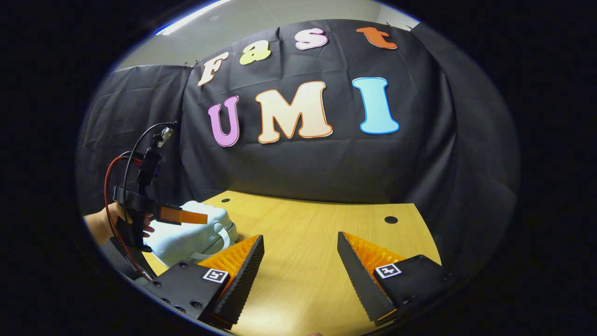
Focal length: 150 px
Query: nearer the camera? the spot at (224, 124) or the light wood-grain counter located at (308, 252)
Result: the light wood-grain counter located at (308, 252)
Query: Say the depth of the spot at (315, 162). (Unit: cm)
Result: about 68 cm
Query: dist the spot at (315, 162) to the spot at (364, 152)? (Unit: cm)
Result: about 22 cm
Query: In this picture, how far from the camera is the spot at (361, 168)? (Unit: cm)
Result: about 62 cm
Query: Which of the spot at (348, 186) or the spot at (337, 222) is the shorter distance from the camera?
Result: the spot at (337, 222)
